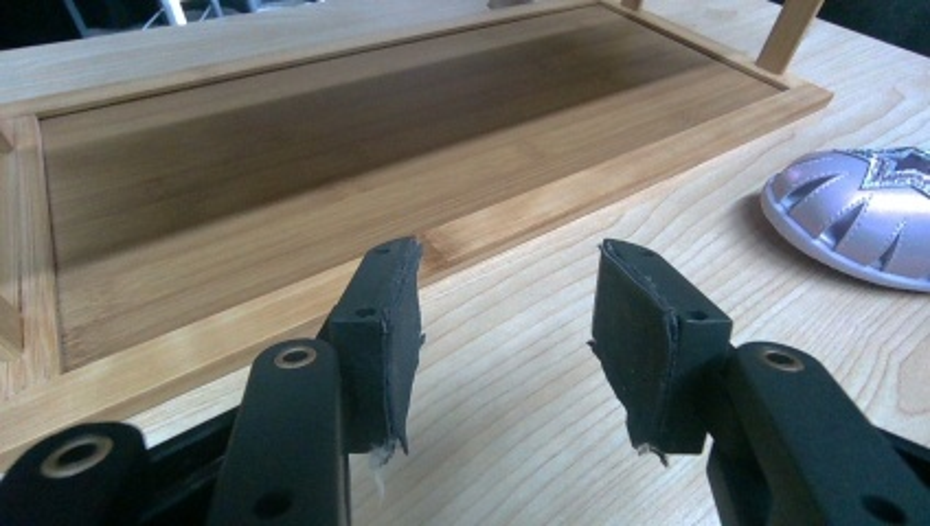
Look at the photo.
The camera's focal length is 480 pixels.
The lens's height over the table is 15 centimetres.
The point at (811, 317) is 0 centimetres above the table.
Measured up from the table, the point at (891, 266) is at 2 centimetres.
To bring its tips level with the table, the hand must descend 7 centimetres.
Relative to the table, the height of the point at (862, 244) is 2 centimetres.
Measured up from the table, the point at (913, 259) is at 2 centimetres.
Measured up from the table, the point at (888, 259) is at 2 centimetres.
